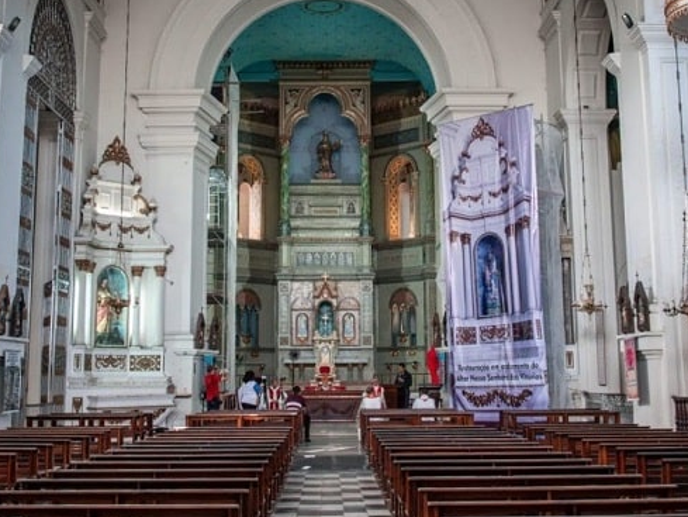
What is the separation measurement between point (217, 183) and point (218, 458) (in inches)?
570

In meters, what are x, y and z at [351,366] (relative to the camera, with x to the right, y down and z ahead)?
(0.19, 3.00, 23.31)

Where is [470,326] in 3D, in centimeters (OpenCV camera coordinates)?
(185, 99, 1237)

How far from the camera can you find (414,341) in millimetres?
23891

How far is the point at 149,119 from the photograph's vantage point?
15.7 m

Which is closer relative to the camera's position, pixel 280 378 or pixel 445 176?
pixel 445 176

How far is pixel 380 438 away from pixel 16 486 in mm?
3756

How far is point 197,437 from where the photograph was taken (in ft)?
24.9

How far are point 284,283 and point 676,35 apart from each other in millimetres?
16518

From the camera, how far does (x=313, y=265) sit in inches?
954

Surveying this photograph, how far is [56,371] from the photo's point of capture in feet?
42.7

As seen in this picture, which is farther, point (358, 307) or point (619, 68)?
point (358, 307)

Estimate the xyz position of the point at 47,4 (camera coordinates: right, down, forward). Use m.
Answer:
(-4.57, -3.90, 12.95)

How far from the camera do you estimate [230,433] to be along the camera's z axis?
8.04 m

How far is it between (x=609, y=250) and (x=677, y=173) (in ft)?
11.5

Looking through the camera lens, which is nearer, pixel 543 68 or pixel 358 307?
pixel 543 68

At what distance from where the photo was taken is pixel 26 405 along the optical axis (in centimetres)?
1189

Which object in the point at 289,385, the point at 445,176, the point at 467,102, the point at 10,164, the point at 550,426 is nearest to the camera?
the point at 550,426

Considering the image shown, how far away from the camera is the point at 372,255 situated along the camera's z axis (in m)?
24.8

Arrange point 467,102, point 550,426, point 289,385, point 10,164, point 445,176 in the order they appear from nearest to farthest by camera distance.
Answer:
point 550,426 < point 10,164 < point 445,176 < point 467,102 < point 289,385

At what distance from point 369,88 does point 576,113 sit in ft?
36.2

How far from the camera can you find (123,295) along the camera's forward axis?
14.7 m

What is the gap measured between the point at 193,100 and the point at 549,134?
6.45 meters
